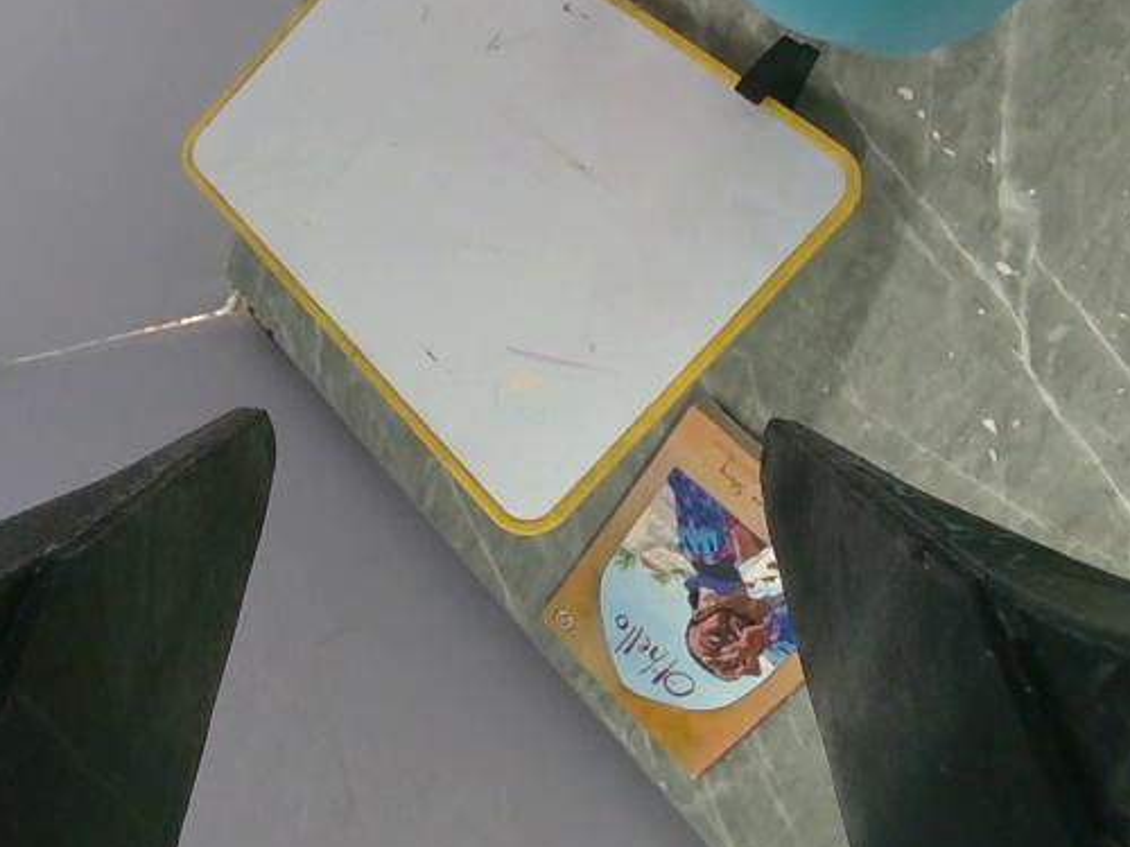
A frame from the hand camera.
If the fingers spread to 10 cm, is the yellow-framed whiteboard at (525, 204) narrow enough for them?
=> No.
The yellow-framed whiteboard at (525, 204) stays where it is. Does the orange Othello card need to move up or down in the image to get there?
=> Up.
